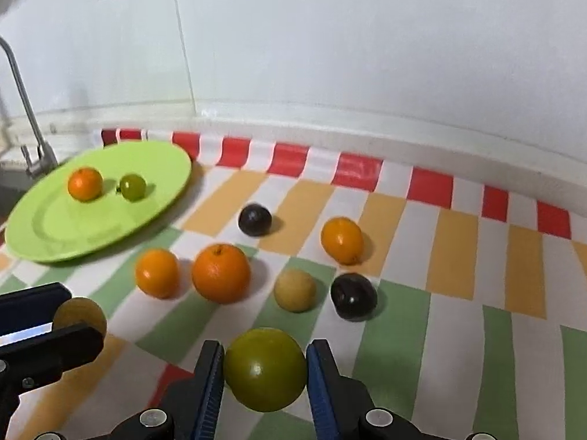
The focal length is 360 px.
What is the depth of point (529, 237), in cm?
25.7
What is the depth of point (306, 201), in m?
0.322
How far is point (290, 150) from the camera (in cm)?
36.3
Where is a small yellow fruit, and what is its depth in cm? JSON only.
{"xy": [296, 288], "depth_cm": 22.0}
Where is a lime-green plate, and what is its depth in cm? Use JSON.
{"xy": [51, 225], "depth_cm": 33.2}
